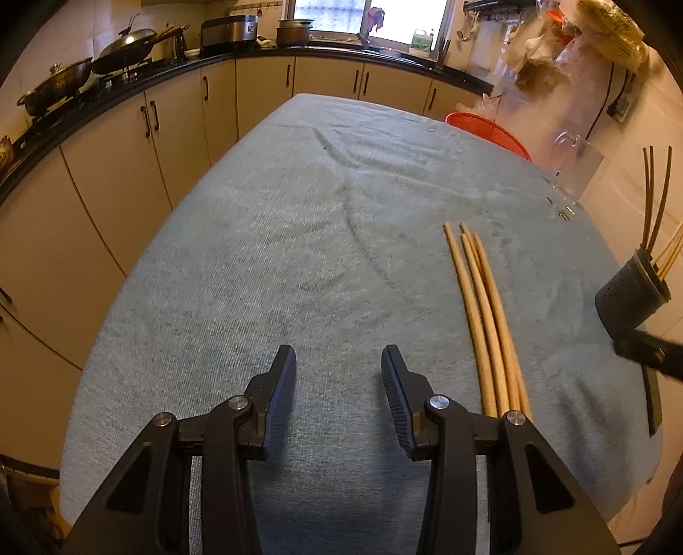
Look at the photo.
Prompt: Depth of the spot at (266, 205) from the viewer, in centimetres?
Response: About 20.5 centimetres.

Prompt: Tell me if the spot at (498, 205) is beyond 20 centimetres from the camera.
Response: yes

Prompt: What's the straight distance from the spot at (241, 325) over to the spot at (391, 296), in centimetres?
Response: Roughly 9.5 centimetres.

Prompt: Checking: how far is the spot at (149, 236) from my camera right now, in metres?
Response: Maybe 0.852 metres.

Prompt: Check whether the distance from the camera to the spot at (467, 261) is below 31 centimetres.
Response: yes

